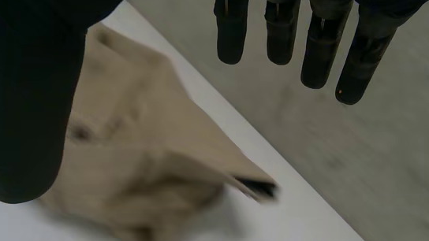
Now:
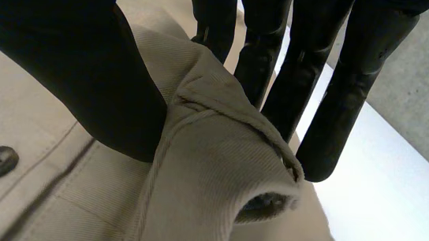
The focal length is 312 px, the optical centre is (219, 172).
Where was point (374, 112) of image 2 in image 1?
[273, 150]
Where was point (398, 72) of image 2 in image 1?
[288, 120]
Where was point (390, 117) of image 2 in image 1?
[285, 154]
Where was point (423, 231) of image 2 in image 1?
[308, 239]
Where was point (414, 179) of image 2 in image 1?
[302, 200]
